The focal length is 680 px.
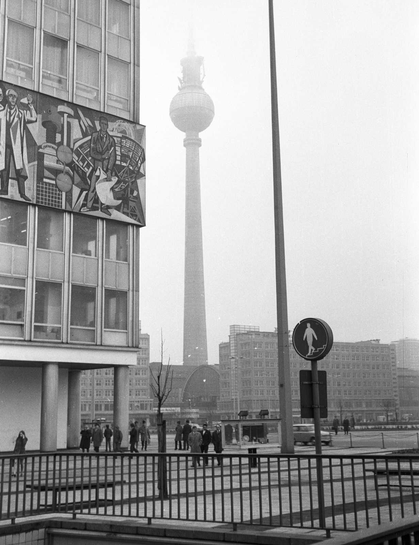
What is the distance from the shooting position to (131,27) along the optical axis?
40.3 meters

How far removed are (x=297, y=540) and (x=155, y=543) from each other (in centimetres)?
199

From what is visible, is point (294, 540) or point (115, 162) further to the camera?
point (115, 162)

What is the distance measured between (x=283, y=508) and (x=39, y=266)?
26.0 metres

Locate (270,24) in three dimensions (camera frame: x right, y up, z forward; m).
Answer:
(1.88, 7.60, 20.91)

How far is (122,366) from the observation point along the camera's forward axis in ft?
122

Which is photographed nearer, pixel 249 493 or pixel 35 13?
pixel 249 493

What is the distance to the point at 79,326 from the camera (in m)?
35.0

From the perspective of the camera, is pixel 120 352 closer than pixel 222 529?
No

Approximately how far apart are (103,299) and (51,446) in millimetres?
7842

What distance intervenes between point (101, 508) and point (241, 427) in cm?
3533

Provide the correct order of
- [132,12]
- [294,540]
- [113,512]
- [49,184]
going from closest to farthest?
[294,540], [113,512], [49,184], [132,12]

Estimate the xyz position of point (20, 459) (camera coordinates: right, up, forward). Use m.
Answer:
(-2.82, -2.79, 10.17)

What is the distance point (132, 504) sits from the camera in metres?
9.52

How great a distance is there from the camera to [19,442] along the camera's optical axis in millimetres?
24016

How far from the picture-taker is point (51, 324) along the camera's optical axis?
33.8 metres

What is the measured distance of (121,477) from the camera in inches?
380

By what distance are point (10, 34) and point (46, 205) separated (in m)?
8.94

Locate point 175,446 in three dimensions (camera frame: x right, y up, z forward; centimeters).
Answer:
(-193, -997, 3906)

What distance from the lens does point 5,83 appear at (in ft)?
109

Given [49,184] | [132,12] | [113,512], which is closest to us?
[113,512]

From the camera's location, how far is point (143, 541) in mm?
8789

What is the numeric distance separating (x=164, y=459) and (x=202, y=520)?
124cm
